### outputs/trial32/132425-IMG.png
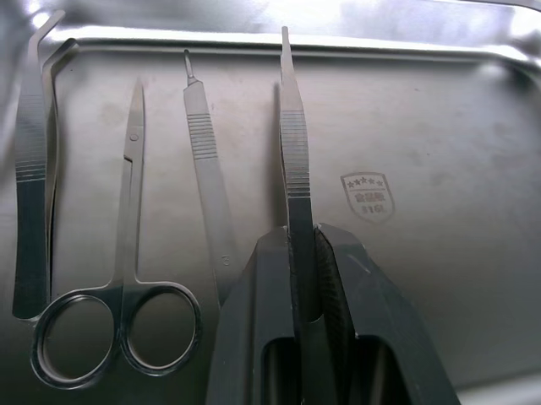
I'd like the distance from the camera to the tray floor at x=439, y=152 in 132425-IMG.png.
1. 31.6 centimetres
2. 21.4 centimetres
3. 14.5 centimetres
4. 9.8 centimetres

3

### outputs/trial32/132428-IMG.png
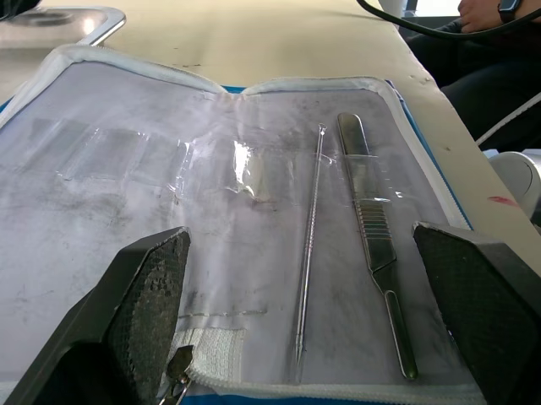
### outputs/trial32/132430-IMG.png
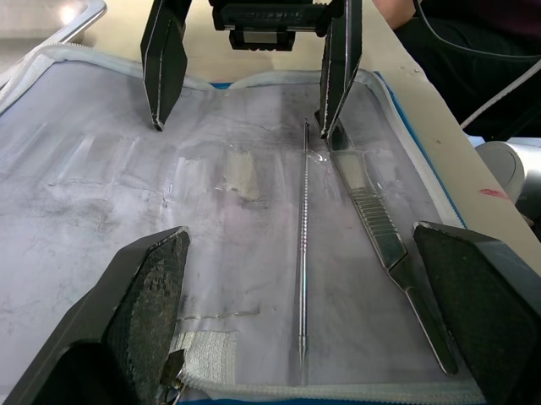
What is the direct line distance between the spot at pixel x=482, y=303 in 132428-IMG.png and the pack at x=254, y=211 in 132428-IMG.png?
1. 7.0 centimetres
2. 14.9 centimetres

1

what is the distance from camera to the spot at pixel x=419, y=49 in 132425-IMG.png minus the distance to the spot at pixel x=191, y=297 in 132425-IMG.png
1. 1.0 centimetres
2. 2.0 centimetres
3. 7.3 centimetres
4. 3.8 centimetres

3

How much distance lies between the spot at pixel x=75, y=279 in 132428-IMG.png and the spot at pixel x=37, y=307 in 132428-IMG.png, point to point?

1.1 centimetres

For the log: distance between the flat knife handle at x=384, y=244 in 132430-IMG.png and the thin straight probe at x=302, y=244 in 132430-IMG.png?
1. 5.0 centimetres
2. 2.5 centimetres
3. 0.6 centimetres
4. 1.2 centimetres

2

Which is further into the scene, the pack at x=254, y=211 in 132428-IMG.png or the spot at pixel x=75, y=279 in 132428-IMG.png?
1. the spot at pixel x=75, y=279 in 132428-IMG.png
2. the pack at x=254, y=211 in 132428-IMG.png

2

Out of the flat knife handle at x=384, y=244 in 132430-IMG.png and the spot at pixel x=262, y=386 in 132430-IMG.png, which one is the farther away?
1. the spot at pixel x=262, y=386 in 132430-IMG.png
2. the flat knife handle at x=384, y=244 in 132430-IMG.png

2

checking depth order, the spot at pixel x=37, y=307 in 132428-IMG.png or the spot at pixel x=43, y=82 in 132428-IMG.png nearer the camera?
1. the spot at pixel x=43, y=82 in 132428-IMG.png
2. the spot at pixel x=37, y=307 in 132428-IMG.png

2

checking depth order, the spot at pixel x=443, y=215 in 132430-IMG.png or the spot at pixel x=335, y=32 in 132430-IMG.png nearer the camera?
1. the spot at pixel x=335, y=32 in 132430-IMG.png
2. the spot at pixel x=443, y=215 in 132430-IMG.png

2

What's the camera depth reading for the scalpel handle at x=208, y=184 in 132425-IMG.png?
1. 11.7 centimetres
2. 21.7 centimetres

1

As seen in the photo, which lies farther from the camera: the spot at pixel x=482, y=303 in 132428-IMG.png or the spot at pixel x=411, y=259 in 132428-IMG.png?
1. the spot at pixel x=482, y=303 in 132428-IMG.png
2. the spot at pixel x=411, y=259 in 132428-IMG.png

2

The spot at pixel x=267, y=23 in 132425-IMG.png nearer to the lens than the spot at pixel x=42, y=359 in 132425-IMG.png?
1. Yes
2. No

2

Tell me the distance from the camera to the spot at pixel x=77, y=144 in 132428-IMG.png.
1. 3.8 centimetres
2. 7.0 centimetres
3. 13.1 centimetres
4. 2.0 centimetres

3

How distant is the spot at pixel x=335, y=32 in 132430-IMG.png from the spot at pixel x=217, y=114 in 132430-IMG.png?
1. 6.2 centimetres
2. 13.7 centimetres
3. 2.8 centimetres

1

